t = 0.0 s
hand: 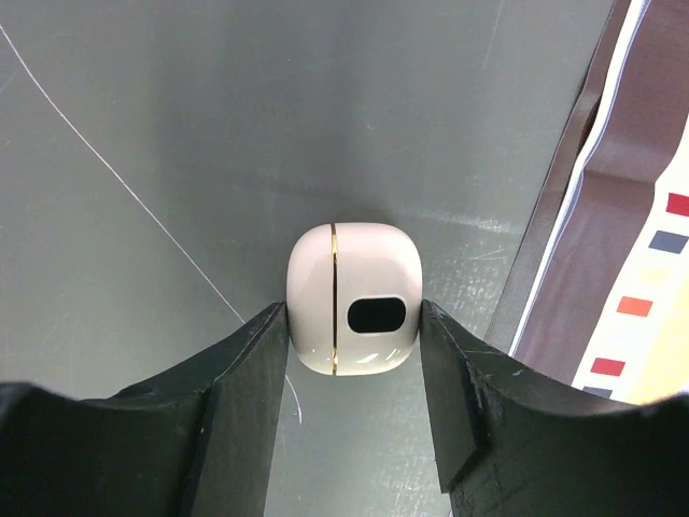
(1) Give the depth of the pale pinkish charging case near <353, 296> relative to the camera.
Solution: 5.1 inches.
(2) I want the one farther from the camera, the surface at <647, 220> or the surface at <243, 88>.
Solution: The surface at <647, 220>.
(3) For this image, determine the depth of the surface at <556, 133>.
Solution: 5.6 inches.
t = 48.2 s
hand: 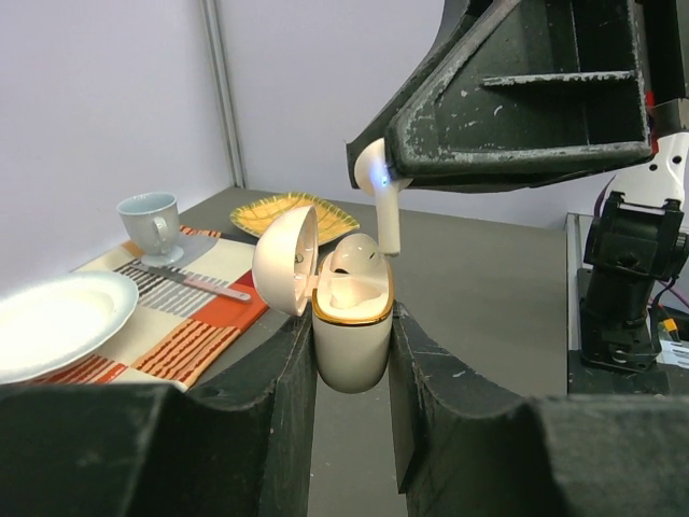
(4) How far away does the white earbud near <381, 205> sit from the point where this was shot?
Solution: 4.3 inches.
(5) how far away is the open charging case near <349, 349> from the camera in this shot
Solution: 4.3 inches.
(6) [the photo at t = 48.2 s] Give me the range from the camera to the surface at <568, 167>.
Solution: 4.8 inches.
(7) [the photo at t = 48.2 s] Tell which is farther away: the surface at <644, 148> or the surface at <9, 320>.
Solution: The surface at <9, 320>.
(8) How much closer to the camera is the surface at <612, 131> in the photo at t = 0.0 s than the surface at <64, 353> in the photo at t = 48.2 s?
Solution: 12.3 inches.
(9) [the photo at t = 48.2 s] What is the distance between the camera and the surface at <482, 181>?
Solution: 5.4 inches.
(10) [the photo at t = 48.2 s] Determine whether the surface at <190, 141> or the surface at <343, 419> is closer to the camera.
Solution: The surface at <343, 419>.
